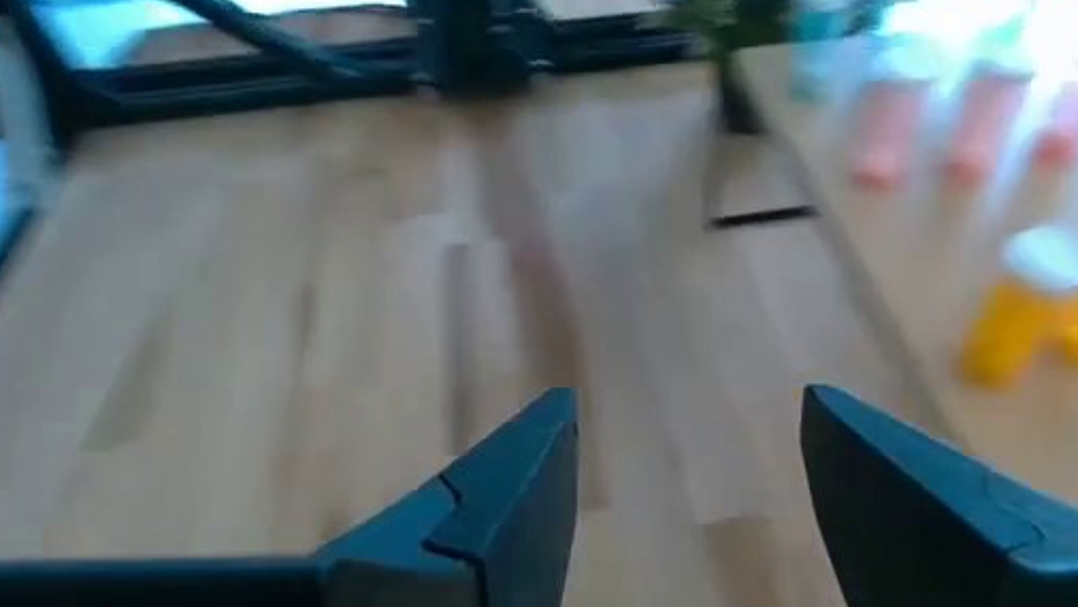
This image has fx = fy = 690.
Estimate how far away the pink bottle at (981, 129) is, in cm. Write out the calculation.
True size ≈ 6.4 cm
Edge pixels: (964, 183), (1008, 51)
Size in pixels = √((1008 - 964)² + (183 - 51)²) = 139 px
Depth = focal length × true size / size in pixels = 690 × 6.4 / 139 = 31.8 cm
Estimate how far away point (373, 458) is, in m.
0.405
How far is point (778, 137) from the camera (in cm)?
37.6
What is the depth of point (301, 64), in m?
0.622
